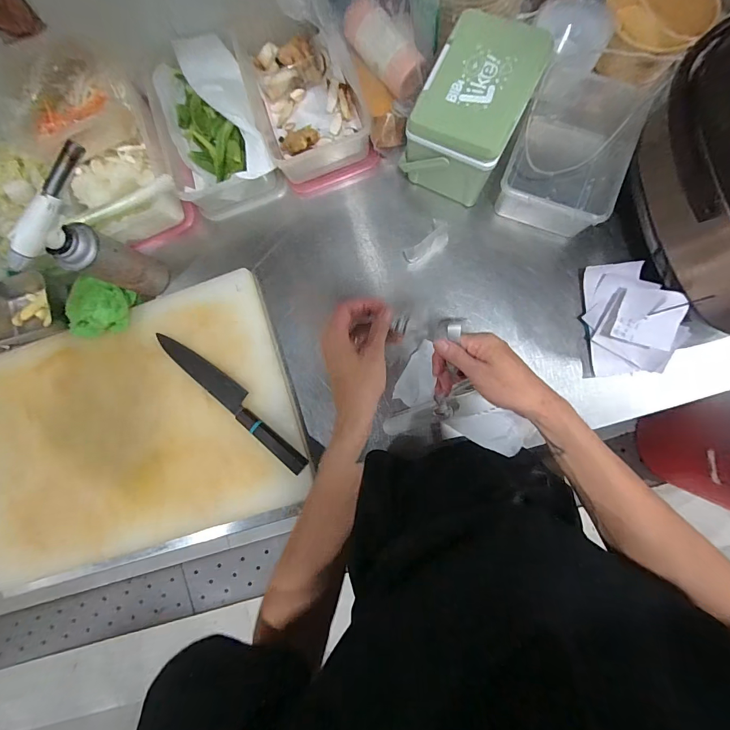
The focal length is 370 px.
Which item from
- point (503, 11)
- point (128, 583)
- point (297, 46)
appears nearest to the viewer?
point (503, 11)

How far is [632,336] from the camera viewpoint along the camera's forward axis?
516mm

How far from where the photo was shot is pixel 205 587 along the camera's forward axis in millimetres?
1441

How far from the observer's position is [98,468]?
61.2cm

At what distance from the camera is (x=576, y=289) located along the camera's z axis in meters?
0.591

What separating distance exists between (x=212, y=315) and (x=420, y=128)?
42.1 centimetres

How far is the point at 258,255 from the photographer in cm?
74.3

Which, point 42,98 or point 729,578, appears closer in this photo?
point 729,578

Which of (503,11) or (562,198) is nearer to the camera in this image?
(503,11)

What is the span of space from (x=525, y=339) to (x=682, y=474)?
37.69 inches

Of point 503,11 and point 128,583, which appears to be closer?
point 503,11

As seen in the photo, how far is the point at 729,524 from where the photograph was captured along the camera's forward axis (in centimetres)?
122.3

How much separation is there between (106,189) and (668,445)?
5.105ft

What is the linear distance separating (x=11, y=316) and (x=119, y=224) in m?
0.304

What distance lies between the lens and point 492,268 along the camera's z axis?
25.00 inches

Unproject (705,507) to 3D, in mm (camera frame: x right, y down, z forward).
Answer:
(1175, 491, 1284)

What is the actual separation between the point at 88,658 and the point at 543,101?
2.393 m

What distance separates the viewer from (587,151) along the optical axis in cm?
58.8

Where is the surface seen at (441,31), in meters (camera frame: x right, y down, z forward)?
(0.113, -0.491, 0.548)

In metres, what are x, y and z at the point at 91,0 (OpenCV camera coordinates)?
(-0.376, -0.501, 0.509)

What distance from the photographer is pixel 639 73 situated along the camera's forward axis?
0.568 metres

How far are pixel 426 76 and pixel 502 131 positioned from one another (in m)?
0.135

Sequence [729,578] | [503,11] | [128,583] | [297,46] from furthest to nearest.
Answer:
[128,583] → [297,46] → [503,11] → [729,578]
